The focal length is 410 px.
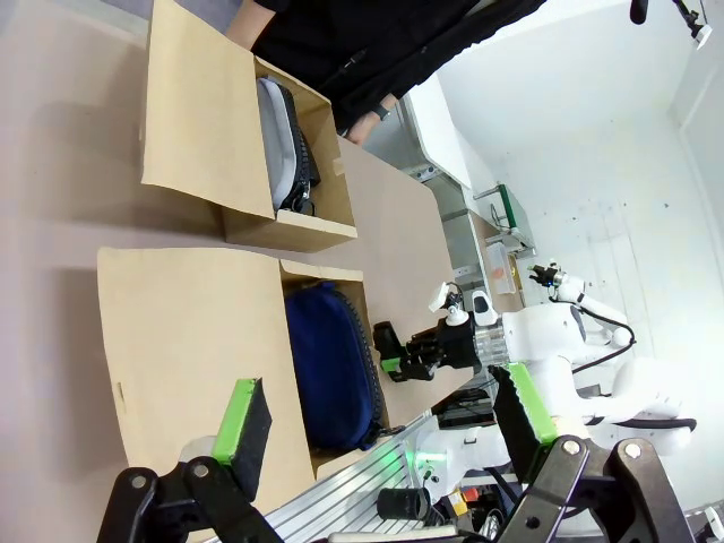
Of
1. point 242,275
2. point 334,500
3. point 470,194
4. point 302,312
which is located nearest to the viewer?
point 242,275

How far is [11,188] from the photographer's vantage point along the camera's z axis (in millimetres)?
265

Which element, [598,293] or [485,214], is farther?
[598,293]

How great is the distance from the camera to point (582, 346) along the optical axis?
621mm

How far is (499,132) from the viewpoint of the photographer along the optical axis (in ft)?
10.30

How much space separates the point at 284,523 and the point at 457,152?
1.67m

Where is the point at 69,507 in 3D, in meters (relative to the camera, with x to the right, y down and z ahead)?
(-0.249, 0.196, 0.244)

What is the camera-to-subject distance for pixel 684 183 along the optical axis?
2607mm

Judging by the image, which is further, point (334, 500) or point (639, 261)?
point (639, 261)

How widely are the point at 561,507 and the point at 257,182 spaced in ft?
1.41

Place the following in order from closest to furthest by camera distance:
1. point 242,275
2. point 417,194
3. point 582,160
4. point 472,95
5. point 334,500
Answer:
point 242,275, point 334,500, point 417,194, point 472,95, point 582,160

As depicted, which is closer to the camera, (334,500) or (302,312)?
(302,312)

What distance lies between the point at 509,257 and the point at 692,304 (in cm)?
180.1

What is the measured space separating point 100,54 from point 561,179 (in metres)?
3.59

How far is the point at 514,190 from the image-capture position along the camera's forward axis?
348.3 cm

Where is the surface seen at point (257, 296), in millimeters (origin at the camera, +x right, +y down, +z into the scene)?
(-103, 19, 396)

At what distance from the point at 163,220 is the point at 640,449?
455mm

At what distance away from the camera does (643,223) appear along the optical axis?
2817 mm

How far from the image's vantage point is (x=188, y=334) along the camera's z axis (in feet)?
1.04

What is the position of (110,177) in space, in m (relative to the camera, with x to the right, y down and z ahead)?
(-0.262, -0.105, 0.363)

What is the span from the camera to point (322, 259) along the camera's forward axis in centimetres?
66.4

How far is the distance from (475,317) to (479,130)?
111.72 inches

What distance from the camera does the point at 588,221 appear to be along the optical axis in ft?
10.12
